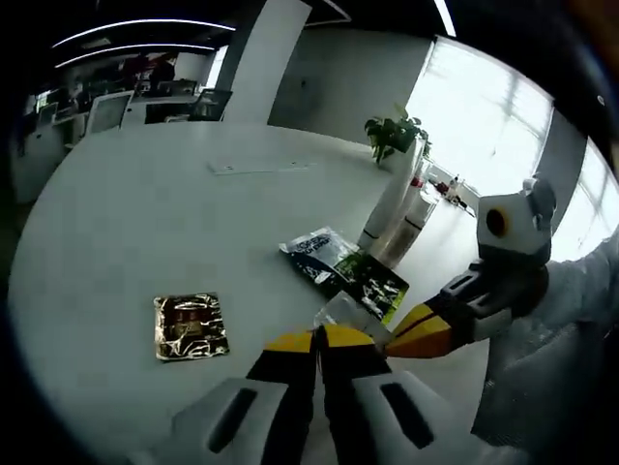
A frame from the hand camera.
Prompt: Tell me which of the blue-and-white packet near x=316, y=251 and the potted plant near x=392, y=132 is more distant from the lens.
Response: potted plant

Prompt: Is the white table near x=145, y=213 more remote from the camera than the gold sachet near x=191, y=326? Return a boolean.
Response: true

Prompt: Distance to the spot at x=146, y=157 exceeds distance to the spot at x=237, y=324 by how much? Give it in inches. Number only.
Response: 6.8

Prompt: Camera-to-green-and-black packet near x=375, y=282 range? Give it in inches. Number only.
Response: 10.0

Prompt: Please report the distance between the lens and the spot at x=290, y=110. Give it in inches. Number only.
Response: 116.6

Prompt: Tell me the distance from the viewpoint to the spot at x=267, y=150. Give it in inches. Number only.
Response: 22.7

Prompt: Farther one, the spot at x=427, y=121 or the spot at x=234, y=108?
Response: spot at x=234, y=108

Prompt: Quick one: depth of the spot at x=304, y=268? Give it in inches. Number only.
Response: 9.1

